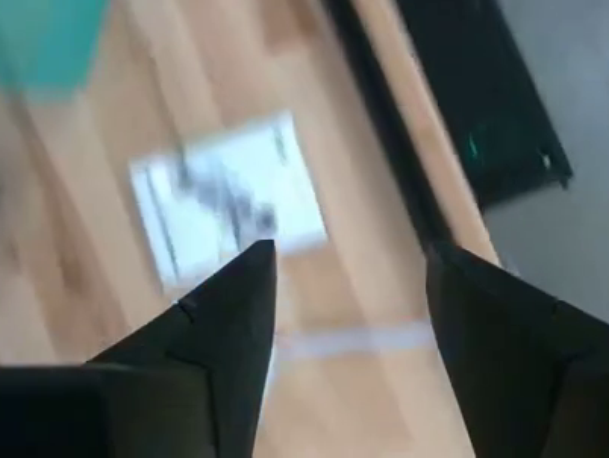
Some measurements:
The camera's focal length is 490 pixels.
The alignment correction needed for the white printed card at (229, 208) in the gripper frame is 0.07 m to the left and 0.07 m down.
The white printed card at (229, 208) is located 0.23 m from the end effector's fingertips.
